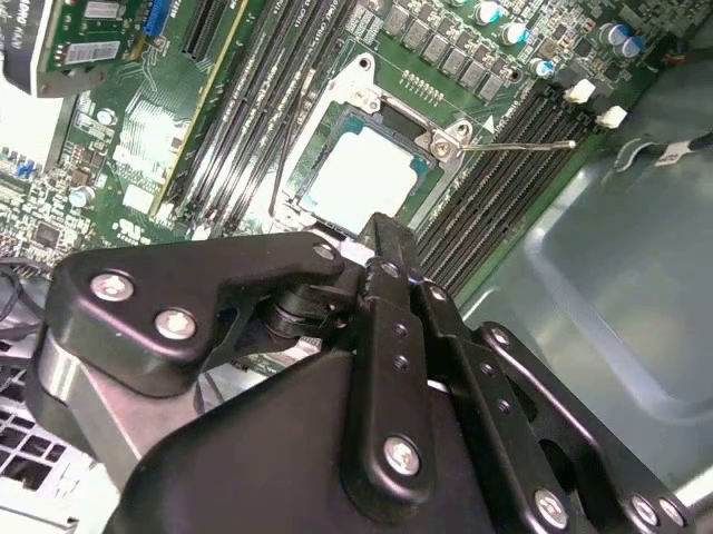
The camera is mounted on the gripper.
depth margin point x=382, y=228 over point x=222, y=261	2.6 inches
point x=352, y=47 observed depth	7.8 inches
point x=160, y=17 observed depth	7.4 inches
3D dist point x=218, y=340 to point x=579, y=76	7.4 inches
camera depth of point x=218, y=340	3.8 inches
